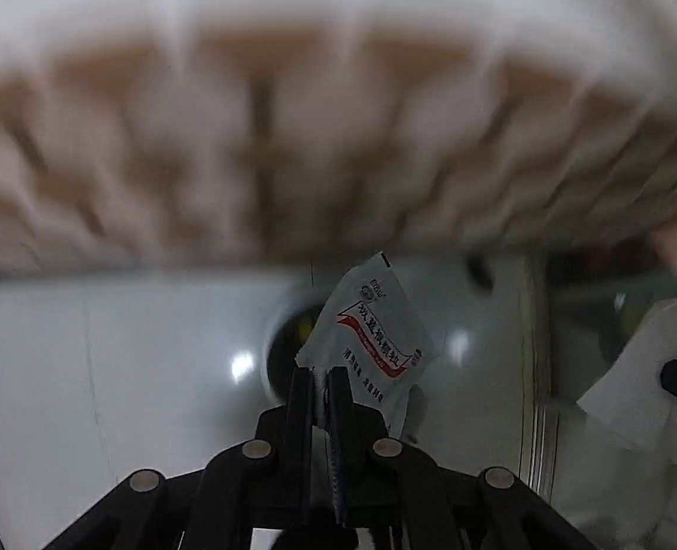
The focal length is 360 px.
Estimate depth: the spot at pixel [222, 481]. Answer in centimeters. approximately 6.0 centimeters
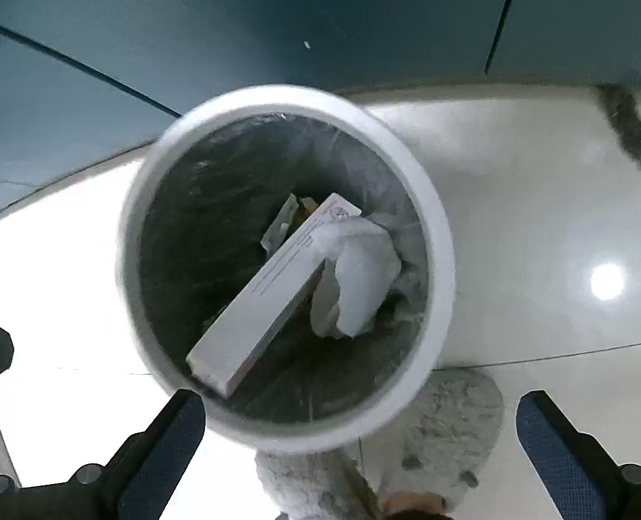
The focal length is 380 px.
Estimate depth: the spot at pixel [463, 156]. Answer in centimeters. approximately 42.2 centimeters
